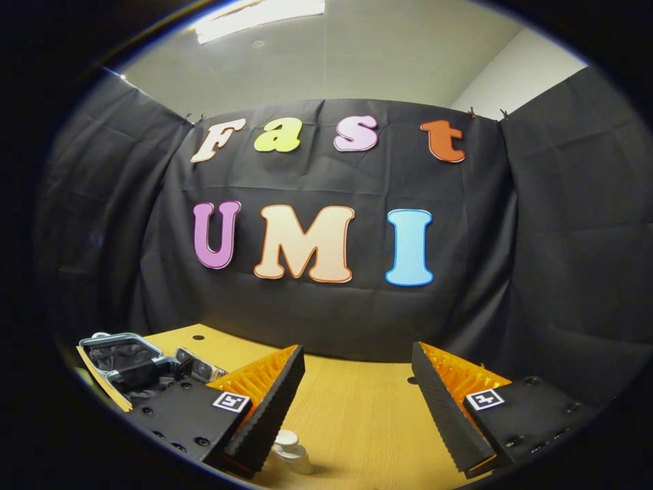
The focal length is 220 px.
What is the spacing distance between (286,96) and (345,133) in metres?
2.050

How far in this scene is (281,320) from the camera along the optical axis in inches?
32.27

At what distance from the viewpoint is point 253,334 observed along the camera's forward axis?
0.836 metres

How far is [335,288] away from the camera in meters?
0.801

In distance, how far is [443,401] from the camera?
6.6cm

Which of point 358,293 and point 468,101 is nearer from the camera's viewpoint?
point 358,293

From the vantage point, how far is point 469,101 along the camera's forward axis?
1.346 meters

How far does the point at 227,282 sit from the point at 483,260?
1075 mm

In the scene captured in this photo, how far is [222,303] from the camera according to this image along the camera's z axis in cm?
86.8

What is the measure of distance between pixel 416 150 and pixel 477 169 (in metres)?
0.299

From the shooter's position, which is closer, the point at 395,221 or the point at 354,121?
the point at 395,221

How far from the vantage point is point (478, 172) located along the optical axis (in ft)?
2.447

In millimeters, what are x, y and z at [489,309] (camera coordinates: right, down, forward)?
(649, 298, 665)

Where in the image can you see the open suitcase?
(111, 354)

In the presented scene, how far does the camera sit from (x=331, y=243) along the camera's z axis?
831 millimetres

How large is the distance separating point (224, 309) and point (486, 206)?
1.236m

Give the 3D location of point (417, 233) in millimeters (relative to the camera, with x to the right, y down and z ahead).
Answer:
(342, -50, 773)

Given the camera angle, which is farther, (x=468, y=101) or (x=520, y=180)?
(x=468, y=101)
